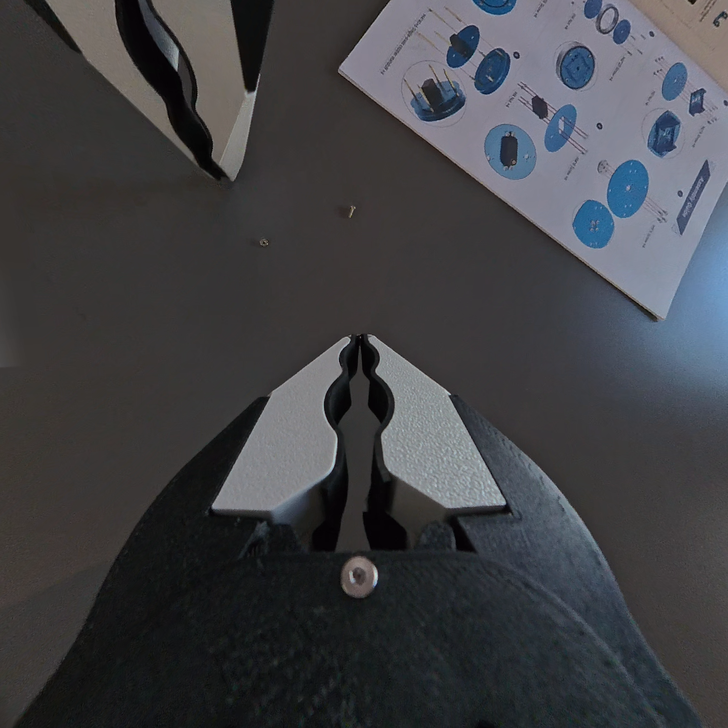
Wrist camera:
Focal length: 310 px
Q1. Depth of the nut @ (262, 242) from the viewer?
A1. 7.0 in.

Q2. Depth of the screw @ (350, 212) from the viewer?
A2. 7.4 in.

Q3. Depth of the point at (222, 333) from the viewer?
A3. 6.7 in.

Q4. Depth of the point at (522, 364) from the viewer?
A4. 8.1 in.

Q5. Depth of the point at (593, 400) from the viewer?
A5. 8.4 in.

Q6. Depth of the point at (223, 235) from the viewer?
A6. 6.9 in.

